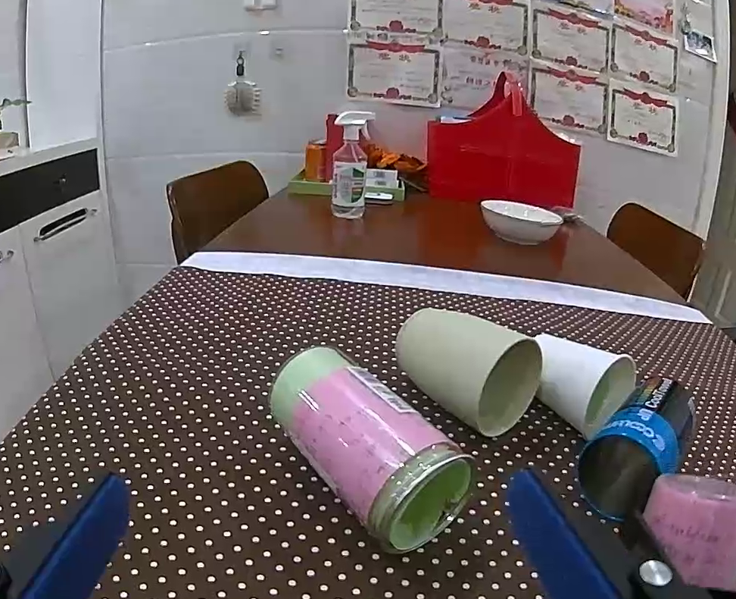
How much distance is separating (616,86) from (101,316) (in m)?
1.942

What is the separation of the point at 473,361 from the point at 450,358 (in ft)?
0.073

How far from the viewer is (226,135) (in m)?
1.387

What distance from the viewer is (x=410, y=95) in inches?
52.05

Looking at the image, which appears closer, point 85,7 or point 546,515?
point 546,515

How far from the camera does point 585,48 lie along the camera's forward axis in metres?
1.214

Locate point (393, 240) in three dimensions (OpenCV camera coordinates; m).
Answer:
(0.045, -0.103, 0.820)

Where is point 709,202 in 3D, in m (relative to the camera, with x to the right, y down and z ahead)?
(1.266, -0.385, 1.362)

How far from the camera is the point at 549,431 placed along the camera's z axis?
0.360 metres

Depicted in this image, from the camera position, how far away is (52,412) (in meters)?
0.317

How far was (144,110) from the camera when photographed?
135.2 cm

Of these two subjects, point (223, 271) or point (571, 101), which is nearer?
point (223, 271)

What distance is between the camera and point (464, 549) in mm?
250

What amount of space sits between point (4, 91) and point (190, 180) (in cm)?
105.5

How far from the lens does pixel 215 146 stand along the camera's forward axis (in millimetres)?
1402

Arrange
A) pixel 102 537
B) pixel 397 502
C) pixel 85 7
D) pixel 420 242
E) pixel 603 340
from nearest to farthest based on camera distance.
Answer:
pixel 102 537, pixel 397 502, pixel 603 340, pixel 420 242, pixel 85 7

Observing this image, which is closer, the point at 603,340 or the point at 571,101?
the point at 603,340

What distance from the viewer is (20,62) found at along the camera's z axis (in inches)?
47.58

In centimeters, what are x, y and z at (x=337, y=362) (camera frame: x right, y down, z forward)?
(-2.0, 4.2, 30.6)

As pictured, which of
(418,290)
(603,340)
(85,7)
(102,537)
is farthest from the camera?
(85,7)

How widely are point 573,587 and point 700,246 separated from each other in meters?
1.112

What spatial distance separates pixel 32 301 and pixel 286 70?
1030 millimetres

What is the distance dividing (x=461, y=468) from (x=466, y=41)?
4.425 ft
